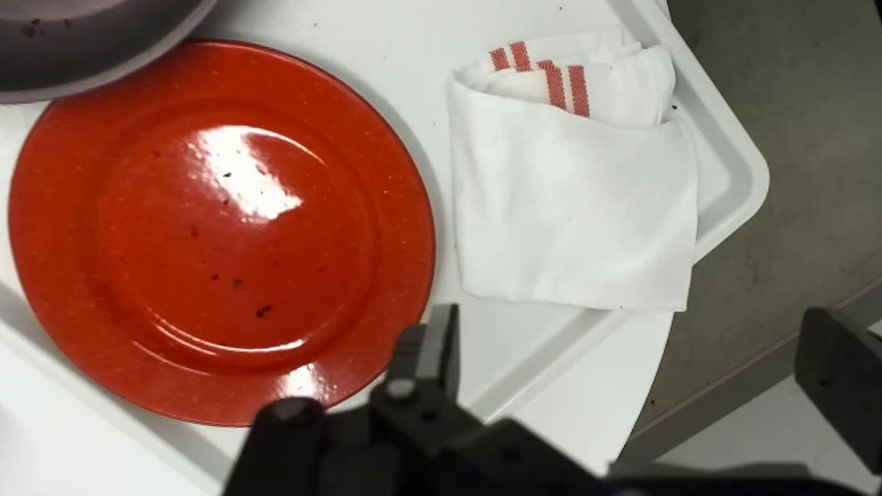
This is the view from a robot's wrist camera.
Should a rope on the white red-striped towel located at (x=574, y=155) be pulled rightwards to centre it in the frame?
No.
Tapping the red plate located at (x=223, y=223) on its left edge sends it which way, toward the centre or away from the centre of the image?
Toward the centre.
